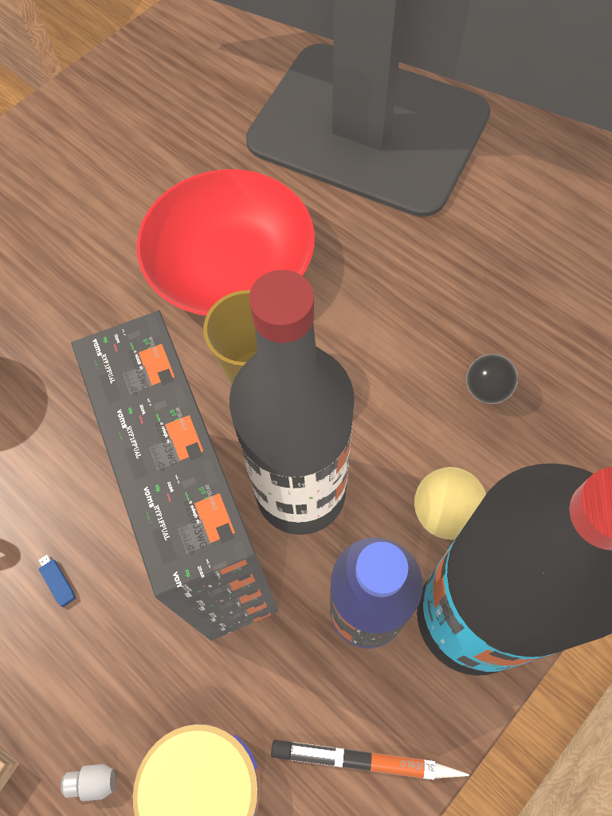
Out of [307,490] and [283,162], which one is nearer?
[307,490]

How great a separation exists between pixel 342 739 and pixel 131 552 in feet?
0.718

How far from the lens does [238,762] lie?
1.655 feet

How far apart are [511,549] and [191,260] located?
0.470 m

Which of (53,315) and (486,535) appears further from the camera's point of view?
(53,315)

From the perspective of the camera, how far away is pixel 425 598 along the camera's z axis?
1.740 ft

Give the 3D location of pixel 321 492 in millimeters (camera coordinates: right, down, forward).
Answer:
(11, 58, 508)

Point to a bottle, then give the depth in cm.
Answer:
[524,572], 33.2 cm

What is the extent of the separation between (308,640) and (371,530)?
10.0cm

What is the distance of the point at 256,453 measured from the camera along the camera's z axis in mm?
444

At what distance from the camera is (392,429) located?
638 mm

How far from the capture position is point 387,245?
2.343 ft

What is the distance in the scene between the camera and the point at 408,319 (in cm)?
68.1

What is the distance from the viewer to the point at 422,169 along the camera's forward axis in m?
0.738

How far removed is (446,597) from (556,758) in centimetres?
111.6

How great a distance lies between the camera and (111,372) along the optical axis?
17.08 inches

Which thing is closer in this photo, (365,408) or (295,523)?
(295,523)

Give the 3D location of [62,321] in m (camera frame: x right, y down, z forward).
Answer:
(-0.227, -0.081, 0.689)
